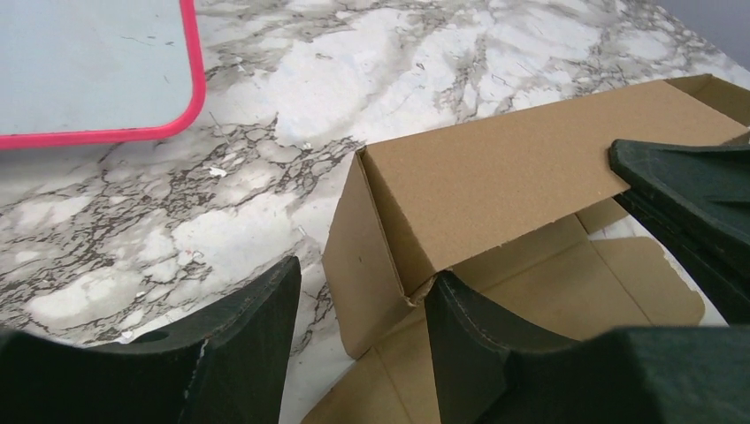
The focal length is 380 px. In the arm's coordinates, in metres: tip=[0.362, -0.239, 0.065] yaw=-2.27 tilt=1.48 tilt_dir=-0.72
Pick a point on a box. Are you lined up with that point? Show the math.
Box: at (478, 198)
Spot straight below the gripper: (360, 264)
Error right in the picture ≈ 0.030 m
Error up in the picture ≈ 0.006 m
Picture right, in the arm's axes = (cos(yaw), sin(yaw)) = (cos(-2.27), sin(-2.27)) = (-0.644, -0.765)
Picture up, in the arm's axes = (-sin(yaw), cos(yaw)) = (0.765, -0.644)
Move = error right × picture right + error up × picture up = 0.030 × (-0.644, -0.765) + 0.006 × (0.765, -0.644) = (-0.015, -0.027) m
New position = tip + move = (0.362, -0.239) + (-0.015, -0.027) = (0.347, -0.266) m
Distance to move = √((-0.015)² + (-0.027)²) = 0.031 m
Lined up (within 0.02 m)? 0.031 ≥ 0.02, so no
